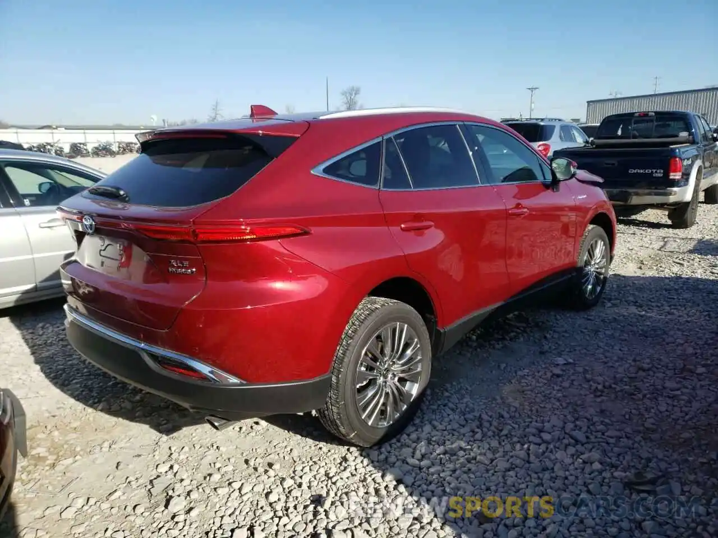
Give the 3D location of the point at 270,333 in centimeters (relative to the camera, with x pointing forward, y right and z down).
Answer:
(238, -39, 28)

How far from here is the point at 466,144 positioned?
12.1 ft

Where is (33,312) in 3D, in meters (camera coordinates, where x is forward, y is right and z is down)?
(5.23, -3.16, 0.43)

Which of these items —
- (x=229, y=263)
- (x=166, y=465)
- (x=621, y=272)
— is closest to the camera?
(x=229, y=263)

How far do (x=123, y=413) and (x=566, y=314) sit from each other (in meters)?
3.79

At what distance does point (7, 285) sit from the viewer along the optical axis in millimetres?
4754

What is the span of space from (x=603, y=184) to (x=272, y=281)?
7854 millimetres

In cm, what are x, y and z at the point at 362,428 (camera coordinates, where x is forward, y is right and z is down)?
(286, 2, 85)

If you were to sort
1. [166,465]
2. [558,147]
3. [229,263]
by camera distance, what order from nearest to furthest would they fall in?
[229,263] → [166,465] → [558,147]

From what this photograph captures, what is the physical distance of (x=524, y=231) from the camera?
12.9ft

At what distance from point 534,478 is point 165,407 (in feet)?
7.41

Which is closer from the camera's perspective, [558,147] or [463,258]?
[463,258]

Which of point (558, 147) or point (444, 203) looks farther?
point (558, 147)

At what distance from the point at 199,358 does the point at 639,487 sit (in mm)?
2194

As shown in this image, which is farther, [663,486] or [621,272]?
[621,272]

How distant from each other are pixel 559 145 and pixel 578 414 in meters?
10.7

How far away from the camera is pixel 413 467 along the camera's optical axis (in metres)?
2.86

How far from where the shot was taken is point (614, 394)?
139 inches

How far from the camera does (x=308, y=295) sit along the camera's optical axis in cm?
245

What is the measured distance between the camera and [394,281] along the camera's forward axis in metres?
3.01

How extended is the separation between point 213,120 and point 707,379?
374 centimetres

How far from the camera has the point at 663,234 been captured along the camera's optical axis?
8602 millimetres

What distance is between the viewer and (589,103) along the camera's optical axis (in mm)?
43500
